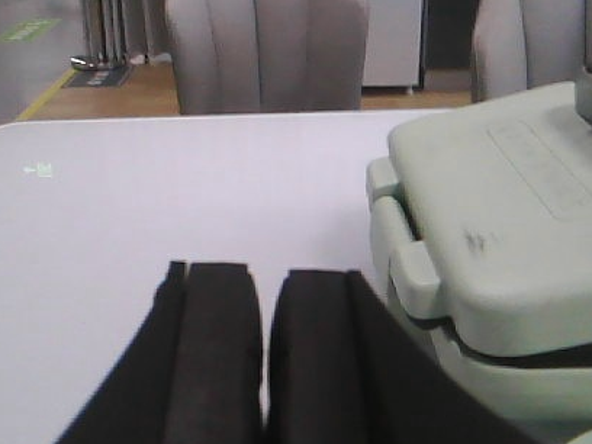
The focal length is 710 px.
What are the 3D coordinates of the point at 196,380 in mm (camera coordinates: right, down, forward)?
(-12, 19, 87)

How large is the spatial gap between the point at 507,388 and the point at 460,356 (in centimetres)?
2.6

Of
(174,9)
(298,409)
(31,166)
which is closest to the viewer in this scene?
(298,409)

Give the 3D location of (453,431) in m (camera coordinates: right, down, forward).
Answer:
(0.016, 0.021, 0.075)

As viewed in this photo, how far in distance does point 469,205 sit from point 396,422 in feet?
1.227

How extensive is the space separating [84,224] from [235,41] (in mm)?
1111

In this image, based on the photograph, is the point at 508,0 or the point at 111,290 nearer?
the point at 111,290

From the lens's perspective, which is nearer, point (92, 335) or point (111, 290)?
point (92, 335)

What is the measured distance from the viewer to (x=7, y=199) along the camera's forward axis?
2.273 feet

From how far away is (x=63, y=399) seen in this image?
1.452ft

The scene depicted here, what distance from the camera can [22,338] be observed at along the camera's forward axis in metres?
0.497

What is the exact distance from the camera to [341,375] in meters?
0.092

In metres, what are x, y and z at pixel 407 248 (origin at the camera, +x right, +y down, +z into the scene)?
(0.066, 0.016, 0.432)

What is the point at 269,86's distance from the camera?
5.727 ft

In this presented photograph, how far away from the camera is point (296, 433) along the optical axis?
8.3 cm

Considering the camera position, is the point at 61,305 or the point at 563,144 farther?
the point at 61,305

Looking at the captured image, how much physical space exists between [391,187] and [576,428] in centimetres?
19.1

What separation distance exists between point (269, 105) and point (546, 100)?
1.279 meters

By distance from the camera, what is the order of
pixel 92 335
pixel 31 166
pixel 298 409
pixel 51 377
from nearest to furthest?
1. pixel 298 409
2. pixel 51 377
3. pixel 92 335
4. pixel 31 166

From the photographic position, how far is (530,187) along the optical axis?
1.431 feet

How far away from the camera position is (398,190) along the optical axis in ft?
1.673

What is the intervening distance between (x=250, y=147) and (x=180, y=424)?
737 millimetres

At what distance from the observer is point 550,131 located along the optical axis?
489mm
